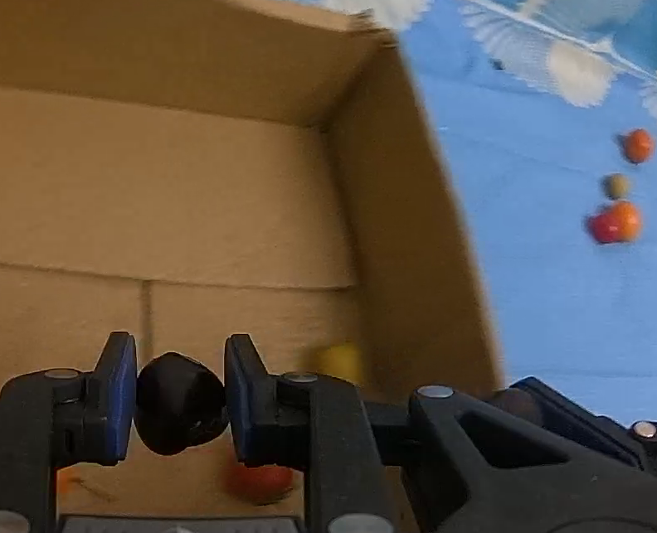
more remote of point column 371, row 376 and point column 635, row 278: point column 635, row 278
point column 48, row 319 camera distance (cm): 29.8
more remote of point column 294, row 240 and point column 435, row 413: point column 294, row 240
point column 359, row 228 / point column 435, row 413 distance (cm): 29.9
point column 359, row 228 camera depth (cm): 39.3
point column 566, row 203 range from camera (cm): 57.0
